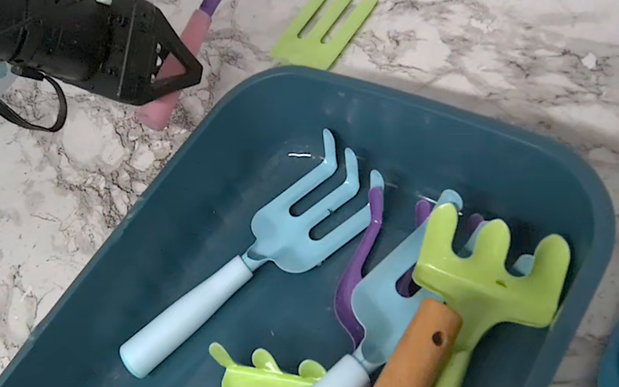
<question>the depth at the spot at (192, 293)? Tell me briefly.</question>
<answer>329 millimetres, roughly.</answer>
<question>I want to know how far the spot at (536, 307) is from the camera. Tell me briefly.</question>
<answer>Its depth is about 261 millimetres.</answer>
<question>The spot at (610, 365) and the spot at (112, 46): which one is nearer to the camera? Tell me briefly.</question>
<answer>The spot at (610, 365), by the look of it.</answer>
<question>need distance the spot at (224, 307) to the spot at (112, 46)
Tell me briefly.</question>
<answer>Straight line: 179 millimetres.</answer>
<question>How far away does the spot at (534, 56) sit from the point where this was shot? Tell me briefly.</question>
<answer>Depth: 381 millimetres.</answer>
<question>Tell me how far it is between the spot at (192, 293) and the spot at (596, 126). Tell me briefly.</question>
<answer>Roughly 275 millimetres in a straight line.</answer>
